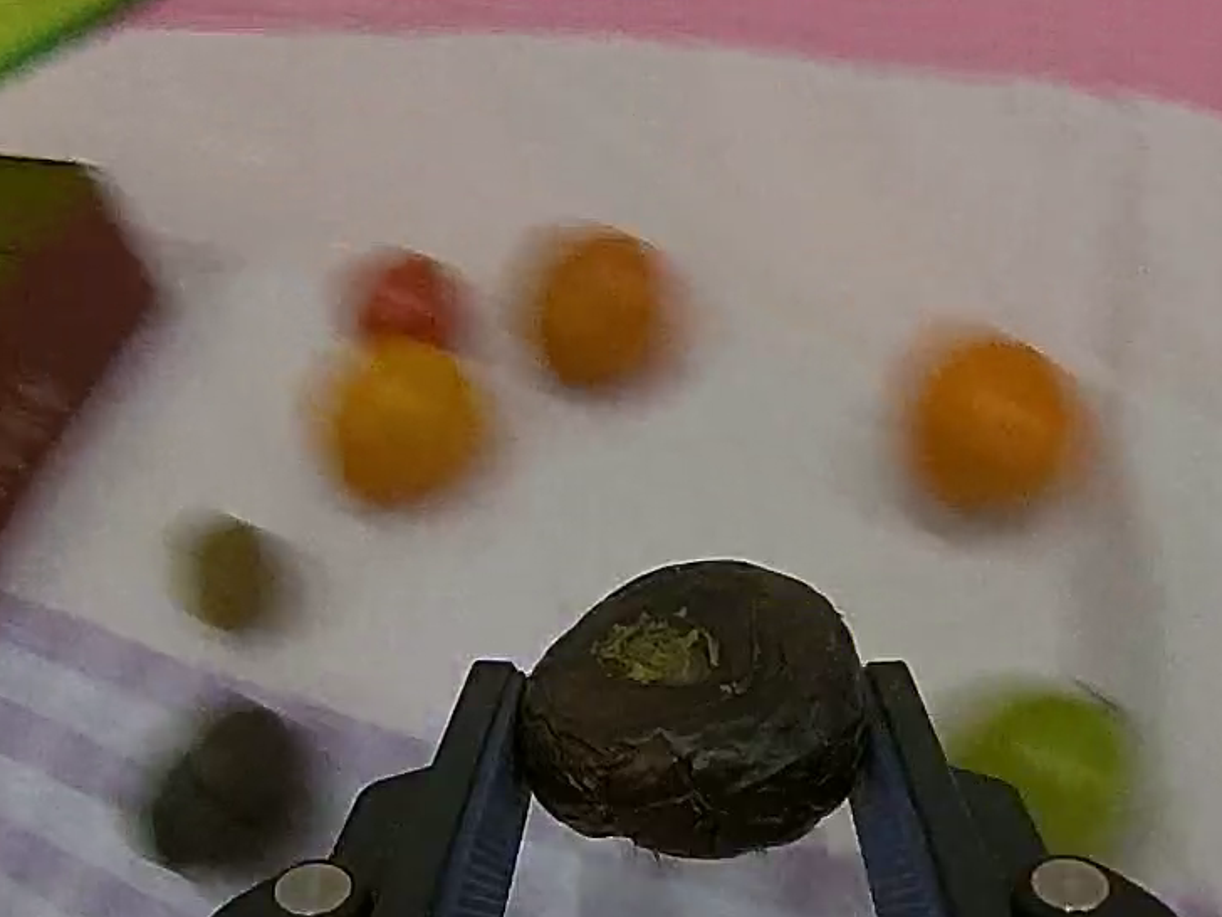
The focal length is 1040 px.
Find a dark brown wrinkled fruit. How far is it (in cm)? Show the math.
Location: (690, 726)
Edges: (526, 710), (868, 710)
Span in pixels = 868 − 526 = 342 px
Physical span ≈ 3.5 cm
Depth = focal length × physical span / span in pixels = 1040 × 3.5 / 342 = 10.6 cm
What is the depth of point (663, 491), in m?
0.218
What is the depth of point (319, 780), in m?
0.183
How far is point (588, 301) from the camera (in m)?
0.218
